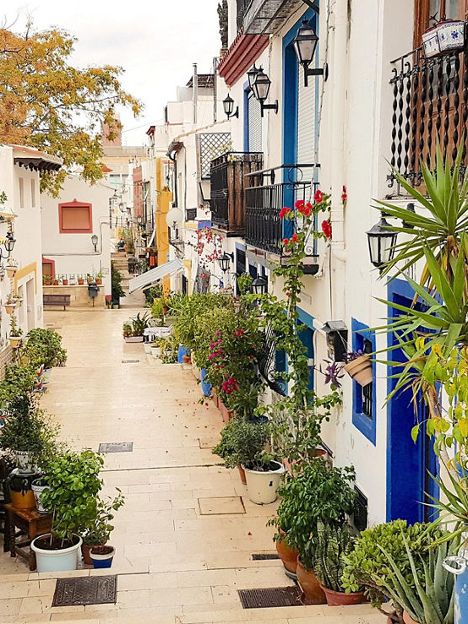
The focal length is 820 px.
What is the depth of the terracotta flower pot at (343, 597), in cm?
707.0
